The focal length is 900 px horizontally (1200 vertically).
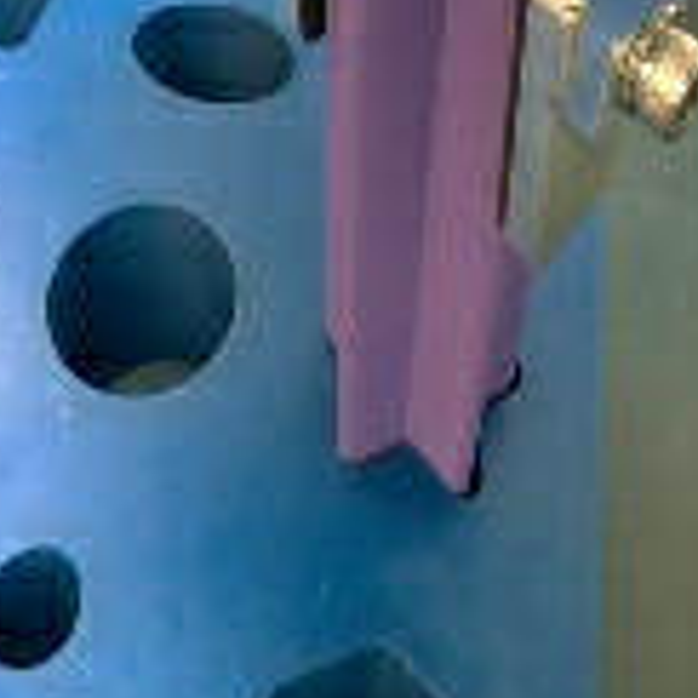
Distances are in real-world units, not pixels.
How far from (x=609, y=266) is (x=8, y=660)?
0.198 meters

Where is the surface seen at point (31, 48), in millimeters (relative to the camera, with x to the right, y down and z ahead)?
(-87, -62, 246)

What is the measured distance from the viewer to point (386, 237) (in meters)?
0.152

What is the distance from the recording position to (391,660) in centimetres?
17.8

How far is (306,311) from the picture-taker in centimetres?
21.2

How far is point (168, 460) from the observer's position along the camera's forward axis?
0.192 metres

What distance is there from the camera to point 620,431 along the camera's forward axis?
0.262 m

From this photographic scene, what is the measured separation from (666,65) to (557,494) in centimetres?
10.7

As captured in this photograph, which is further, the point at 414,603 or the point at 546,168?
the point at 414,603

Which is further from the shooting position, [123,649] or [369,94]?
[123,649]

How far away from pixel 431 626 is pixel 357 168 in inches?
2.98

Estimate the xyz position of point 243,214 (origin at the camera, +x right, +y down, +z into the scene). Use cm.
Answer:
(-2.6, -2.5, 22.4)

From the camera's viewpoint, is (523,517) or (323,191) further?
(323,191)

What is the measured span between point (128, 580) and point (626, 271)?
0.182m

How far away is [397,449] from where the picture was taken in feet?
0.641

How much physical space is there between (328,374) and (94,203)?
6.9 cm

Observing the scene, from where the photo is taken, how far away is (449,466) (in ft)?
0.617

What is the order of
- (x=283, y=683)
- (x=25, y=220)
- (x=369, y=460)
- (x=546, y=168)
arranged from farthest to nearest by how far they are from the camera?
(x=25, y=220)
(x=369, y=460)
(x=283, y=683)
(x=546, y=168)

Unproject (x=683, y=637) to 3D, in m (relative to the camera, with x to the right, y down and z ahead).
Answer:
(0.088, 0.057, 0.235)

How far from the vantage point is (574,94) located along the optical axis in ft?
0.348

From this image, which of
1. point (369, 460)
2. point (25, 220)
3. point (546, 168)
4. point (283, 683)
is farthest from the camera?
point (25, 220)

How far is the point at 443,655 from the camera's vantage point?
177 mm

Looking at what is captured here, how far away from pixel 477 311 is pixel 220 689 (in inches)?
2.83
